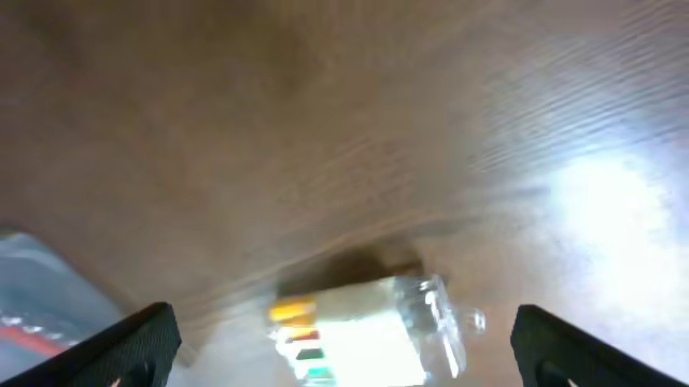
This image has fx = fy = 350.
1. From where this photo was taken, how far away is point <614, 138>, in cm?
about 15.9 cm
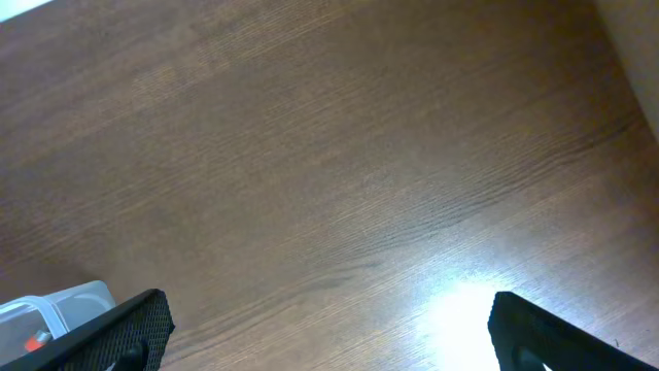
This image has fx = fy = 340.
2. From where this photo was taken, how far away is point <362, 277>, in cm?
about 38.1 cm
